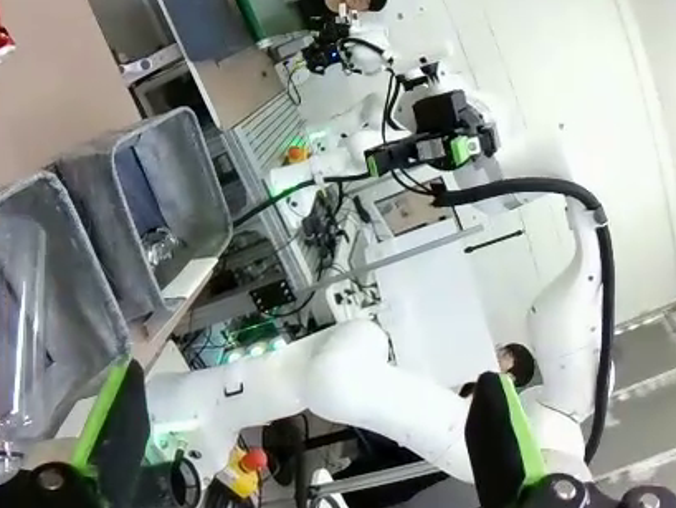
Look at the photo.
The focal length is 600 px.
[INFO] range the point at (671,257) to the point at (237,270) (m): 2.77
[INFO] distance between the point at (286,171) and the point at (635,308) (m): 2.79
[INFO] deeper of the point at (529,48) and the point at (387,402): point at (529,48)
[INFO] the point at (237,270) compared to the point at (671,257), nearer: point at (237,270)
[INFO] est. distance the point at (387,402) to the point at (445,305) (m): 1.32
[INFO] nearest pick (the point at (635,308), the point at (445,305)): point at (445,305)
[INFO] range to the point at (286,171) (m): 2.01
